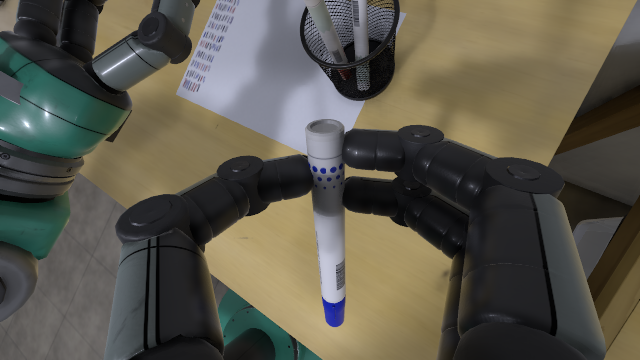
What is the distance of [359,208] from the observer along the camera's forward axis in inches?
4.39

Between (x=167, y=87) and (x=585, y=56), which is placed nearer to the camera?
(x=585, y=56)

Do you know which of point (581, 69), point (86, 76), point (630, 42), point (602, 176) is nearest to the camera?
point (86, 76)

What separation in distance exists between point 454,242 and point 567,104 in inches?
11.35

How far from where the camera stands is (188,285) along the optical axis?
0.062 metres

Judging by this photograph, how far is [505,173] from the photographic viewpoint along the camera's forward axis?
0.070 m

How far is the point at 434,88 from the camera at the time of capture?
1.005ft

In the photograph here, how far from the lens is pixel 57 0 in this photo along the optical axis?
0.591 feet

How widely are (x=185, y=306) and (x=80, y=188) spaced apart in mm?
2096

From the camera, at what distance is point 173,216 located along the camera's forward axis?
0.259 ft

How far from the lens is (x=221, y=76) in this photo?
404 mm

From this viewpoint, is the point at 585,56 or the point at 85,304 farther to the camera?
the point at 85,304

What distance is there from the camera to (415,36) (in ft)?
1.047

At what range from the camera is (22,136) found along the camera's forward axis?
15.1cm

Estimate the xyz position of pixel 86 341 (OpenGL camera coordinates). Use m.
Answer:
(-1.291, -0.893, -1.454)

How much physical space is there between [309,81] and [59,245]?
6.807 feet

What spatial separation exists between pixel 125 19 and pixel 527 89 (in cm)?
64.6

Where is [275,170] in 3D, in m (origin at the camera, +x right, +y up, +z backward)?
(-0.017, 0.004, -0.103)

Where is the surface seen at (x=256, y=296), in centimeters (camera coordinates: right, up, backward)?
(-8.4, -15.5, -34.9)

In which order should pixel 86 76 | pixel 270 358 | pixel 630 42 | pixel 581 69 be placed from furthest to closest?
1. pixel 270 358
2. pixel 630 42
3. pixel 581 69
4. pixel 86 76

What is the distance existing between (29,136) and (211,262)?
0.266 metres

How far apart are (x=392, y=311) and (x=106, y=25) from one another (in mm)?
690

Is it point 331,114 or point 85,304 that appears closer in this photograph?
point 331,114
